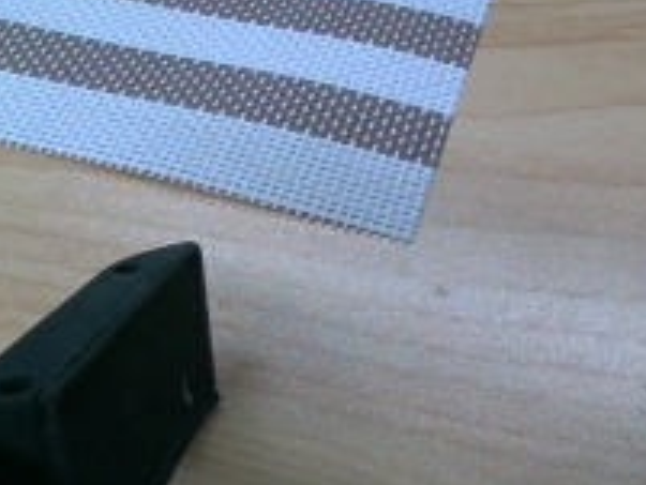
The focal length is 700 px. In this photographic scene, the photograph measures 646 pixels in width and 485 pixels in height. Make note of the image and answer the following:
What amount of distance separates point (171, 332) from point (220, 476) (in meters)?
0.029

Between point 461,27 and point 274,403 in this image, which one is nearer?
point 274,403

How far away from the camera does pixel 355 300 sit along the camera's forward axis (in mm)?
108

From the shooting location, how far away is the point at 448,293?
10.6 cm

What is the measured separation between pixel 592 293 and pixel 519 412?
0.022 m

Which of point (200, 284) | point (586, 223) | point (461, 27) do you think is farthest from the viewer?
point (461, 27)

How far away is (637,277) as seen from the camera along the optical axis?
0.337ft

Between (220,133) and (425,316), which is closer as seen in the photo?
(425,316)

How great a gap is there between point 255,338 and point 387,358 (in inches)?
0.78

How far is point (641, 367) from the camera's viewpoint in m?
0.096

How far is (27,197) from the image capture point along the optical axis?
125mm

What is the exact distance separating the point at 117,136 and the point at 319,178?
0.121 ft

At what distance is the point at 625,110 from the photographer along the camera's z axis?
117 millimetres

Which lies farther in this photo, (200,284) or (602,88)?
(602,88)

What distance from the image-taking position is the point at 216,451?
0.100m

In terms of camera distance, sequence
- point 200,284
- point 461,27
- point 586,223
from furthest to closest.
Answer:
point 461,27
point 586,223
point 200,284

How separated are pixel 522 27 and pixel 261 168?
2.23 inches

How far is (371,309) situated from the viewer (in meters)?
0.107

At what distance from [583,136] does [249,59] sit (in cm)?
6.3

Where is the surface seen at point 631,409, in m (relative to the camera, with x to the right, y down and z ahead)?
(0.044, 0.024, 0.094)

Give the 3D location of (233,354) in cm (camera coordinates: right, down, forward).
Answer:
(-1.3, 1.7, 10.6)

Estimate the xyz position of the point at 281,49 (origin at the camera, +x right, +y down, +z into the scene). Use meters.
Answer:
(-0.007, -0.036, 0.133)

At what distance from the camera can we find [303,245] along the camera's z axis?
0.113 meters
